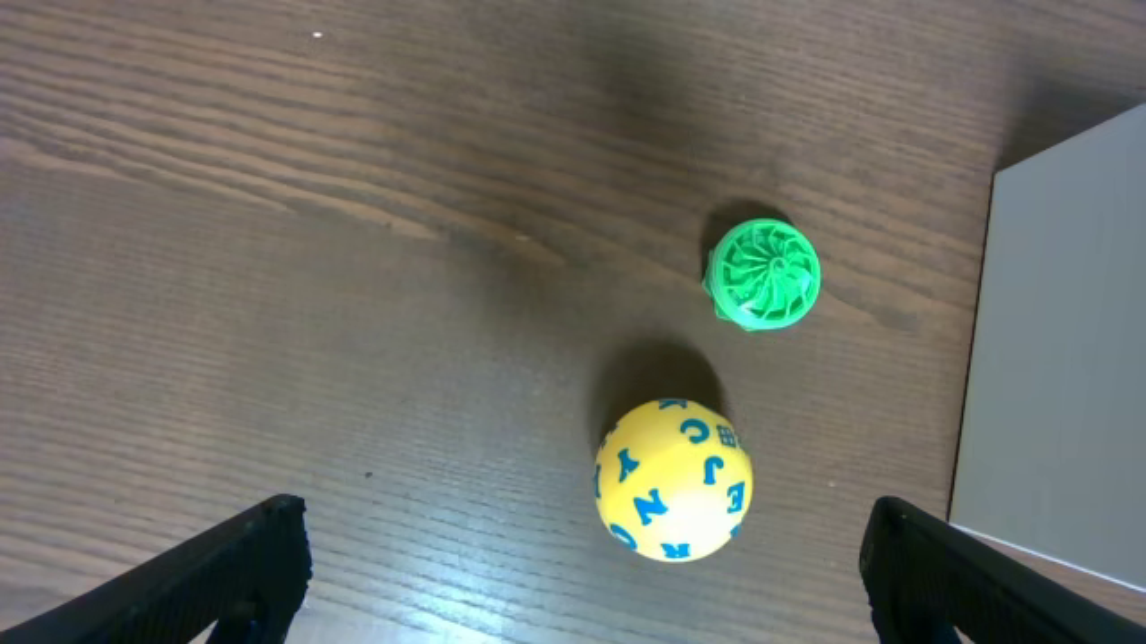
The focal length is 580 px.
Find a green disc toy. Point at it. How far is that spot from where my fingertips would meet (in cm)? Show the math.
Where the fingertips would meet: pixel (571, 528), depth ≈ 9.5 cm
Green disc toy: pixel (761, 278), depth ≈ 26.4 cm
Ahead = object depth - fingertip depth = 26.4 - 9.5 = 16.9 cm
Right of the fingertips ≈ 8.5 cm
Down from the fingertips ≈ -5.4 cm
Distance = √(ahead² + right² + down²) = √(16.9² + 8.5² + (-5.4)²) = 19.7 cm
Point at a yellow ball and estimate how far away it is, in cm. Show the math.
Position in the image: (674, 466)
Edge pixels: (673, 399), (673, 560)
Size in the image = 560 - 399 = 161 px
True size ≈ 6.2 cm
Depth = focal length × true size / size in the image = 580 × 6.2 / 161 = 22.3 cm
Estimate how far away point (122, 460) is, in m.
0.267
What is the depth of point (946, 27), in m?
0.316
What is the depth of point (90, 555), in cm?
26.1
